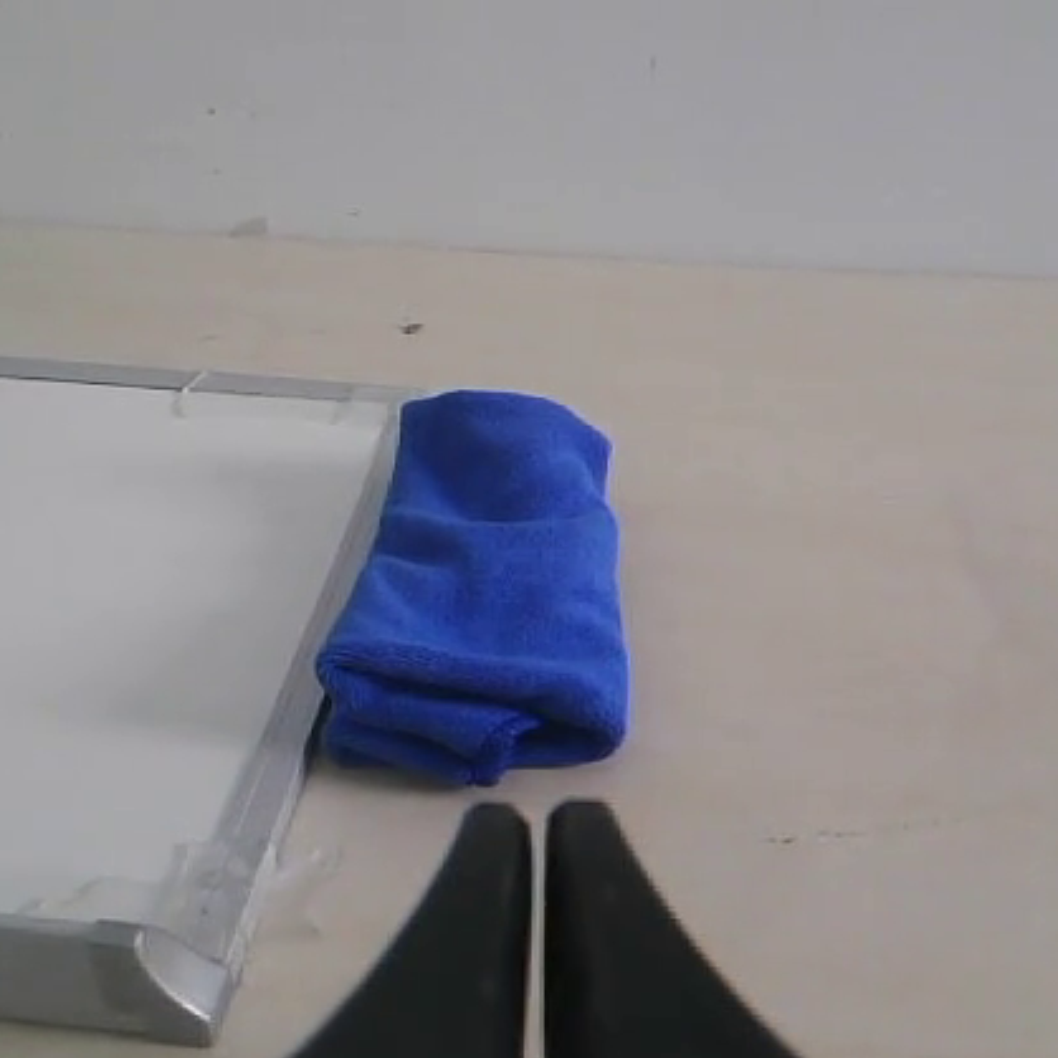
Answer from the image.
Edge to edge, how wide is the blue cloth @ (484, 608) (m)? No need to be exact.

0.09 metres

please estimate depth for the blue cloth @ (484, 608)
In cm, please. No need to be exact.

38 centimetres

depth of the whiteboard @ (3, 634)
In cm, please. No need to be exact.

40 centimetres

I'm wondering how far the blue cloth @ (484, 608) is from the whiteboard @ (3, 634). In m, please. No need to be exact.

0.16 metres

